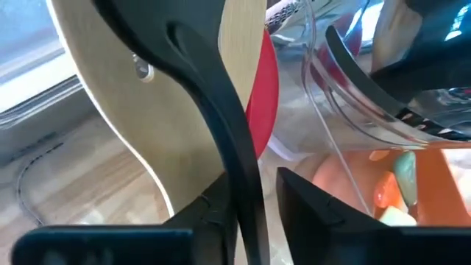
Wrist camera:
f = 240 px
Operator: What lateral direction should the gripper take to retreat from the black long-handled utensil at pixel [221, 110]?
Robot: Right.
Operator: Is the black long-handled utensil at pixel [221, 110] farther from the camera or closer to it than the red utensil at pixel [264, 88]?
Robot: Closer.
